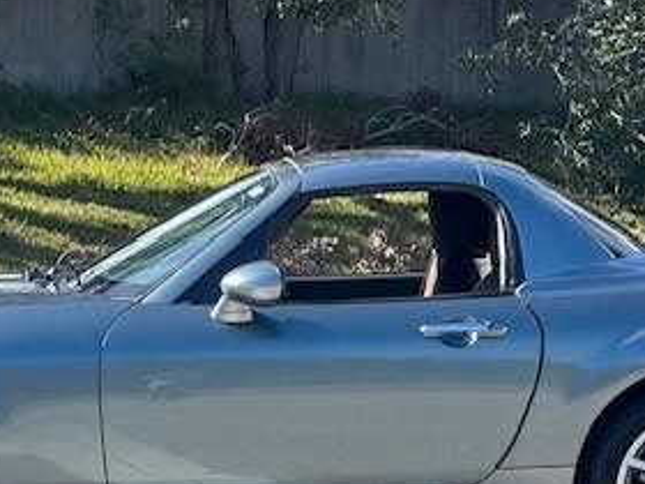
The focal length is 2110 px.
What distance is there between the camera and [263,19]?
69.1ft

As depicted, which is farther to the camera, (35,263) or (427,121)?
(427,121)

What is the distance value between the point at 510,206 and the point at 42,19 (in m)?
14.3

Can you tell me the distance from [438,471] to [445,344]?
1.36 ft

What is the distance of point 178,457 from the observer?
22.7 feet

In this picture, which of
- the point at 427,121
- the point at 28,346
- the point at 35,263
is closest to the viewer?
the point at 28,346

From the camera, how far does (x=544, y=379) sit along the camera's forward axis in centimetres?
700

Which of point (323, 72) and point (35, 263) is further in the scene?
point (323, 72)

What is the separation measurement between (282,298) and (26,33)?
1423cm

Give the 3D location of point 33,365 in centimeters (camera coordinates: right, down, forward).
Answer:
(-94, 40, 687)

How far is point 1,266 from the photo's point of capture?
53.4 ft

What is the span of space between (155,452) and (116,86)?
47.3ft

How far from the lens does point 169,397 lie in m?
6.88

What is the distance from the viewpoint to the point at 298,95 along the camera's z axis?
21.4 meters

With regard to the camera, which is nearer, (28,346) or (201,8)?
(28,346)

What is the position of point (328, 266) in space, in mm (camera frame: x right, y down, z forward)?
(32, 134, 11771)

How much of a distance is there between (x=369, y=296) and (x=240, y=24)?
1348 centimetres

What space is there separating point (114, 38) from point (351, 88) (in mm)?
2516

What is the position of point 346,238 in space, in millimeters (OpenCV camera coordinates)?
(127, -19, 11180)

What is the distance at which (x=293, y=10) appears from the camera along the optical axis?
1829 centimetres

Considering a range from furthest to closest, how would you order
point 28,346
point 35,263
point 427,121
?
point 427,121 > point 35,263 > point 28,346

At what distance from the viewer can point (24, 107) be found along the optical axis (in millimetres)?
20388

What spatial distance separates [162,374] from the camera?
271 inches
